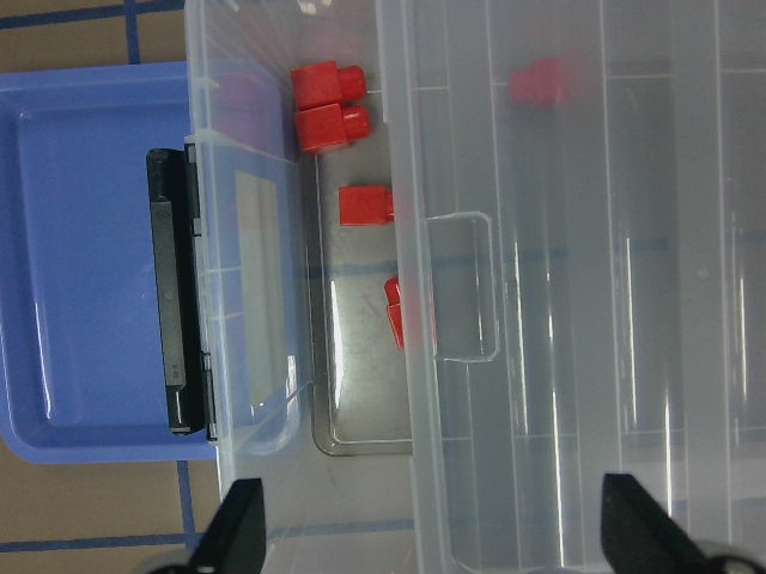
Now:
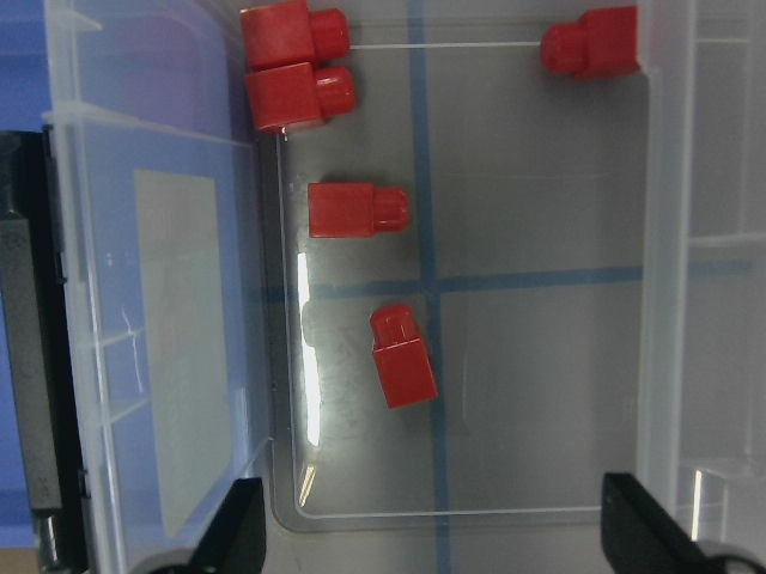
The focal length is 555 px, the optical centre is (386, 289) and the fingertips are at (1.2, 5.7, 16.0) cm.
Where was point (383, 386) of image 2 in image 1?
[394, 332]
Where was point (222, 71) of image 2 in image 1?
[278, 111]
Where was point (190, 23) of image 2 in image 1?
[261, 81]
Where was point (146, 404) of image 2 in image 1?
[242, 315]
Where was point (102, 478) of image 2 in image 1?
[217, 357]
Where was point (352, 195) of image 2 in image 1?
[370, 195]
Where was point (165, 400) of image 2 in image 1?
[251, 318]
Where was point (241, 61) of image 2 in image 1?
[290, 104]
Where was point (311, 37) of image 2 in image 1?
[340, 86]
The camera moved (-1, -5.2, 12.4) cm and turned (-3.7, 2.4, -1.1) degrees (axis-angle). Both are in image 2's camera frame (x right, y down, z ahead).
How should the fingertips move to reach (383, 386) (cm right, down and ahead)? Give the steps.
Same point in image 1: (394, 332)
Lens distortion: small
Corrected for the turn = (394, 332) rotated by (3.7, -2.4, 1.1) degrees = (370, 296)
Disparity in y = 296 − 386 = -90 px
Pixels from centre = 296 − 289 = 7 px
Depth = (focal length × move down − pixels from centre × move ahead) / disparity = (555 × (-5.2) − 7 × 12.4) / (-90) = (-2886 − 86.8) / (-90) = -2972.8 / (-90) = 33.0 cm
Right of the camera = (x − centre x) × depth / focal length = (383 − 386) × 33.0 / 555 = -0.2 cm
Down from the camera = (y − centre y) × depth / focal length = (386 − 289) × 33.0 / 555 = 5.8 cm
From the fingertips = (right, down, depth) − fingertips = (-0.2, 5.8, 33.0) − (1.2, 5.7, 16.0) = (-1.4, 0.1, 17.0) cm
Would the fingertips close on that exact spot? no
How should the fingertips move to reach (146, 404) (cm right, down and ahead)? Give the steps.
Same point in image 1: (242, 315)
Lens distortion: small
Corrected for the turn = (242, 315) rotated by (3.7, -2.4, 1.1) degrees = (217, 276)
Disparity in y = 276 − 404 = -128 px
Pixels from centre = 276 − 289 = -13 px
Depth = (focal length × move down − pixels from centre × move ahead) / disparity = (555 × (-5.2) − (-13) × 12.4) / (-128) = (-2886 − (-161.2)) / (-128) = -2724.8 / (-128) = 21.3 cm
Right of the camera = (x − centre x) × depth / focal length = (146 − 386) × 21.3 / 555 = -9.2 cm
Down from the camera = (y − centre y) × depth / focal length = (404 − 289) × 21.3 / 555 = 4.4 cm
From the fingertips = (right, down, depth) − fingertips = (-9.2, 4.4, 21.3) − (1.2, 5.7, 16.0) = (-10.4, -1.3, 5.3) cm
Would the fingertips close on that exact spot? no
